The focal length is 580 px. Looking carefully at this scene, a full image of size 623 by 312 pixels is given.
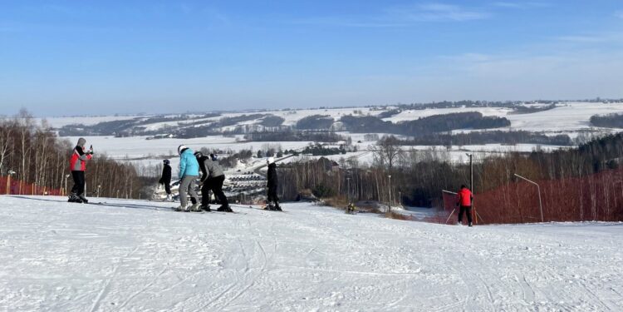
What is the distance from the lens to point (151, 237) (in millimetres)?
9641

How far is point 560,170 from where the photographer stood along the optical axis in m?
64.5

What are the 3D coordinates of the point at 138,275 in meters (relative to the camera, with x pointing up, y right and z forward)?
(-1.44, -2.09, 6.98)

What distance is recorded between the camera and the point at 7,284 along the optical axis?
6.34 metres

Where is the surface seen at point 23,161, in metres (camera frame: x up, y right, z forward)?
(-0.47, -23.39, 47.06)

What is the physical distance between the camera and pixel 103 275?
689cm

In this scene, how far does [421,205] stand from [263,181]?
20.0m

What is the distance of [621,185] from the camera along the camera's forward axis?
42.5m

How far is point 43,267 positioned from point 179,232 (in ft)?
11.0

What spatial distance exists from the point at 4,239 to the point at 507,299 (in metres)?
7.38

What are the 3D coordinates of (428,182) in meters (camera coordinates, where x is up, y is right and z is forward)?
(-3.36, 14.77, 73.31)

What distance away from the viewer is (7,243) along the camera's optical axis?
860 cm

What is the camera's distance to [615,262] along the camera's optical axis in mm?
9523

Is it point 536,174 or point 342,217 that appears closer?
point 342,217

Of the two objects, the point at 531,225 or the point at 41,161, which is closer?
the point at 531,225

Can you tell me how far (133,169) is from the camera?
7350 centimetres

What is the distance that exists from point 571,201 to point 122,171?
48.8m

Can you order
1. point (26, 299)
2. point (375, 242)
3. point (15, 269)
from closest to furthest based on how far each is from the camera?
point (26, 299)
point (15, 269)
point (375, 242)

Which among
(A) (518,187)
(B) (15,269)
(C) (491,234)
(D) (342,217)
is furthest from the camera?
(A) (518,187)

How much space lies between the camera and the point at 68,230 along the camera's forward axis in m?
10.1

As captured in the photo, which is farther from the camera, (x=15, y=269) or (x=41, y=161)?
(x=41, y=161)

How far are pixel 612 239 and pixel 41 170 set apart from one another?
4745 centimetres

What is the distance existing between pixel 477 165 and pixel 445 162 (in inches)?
280
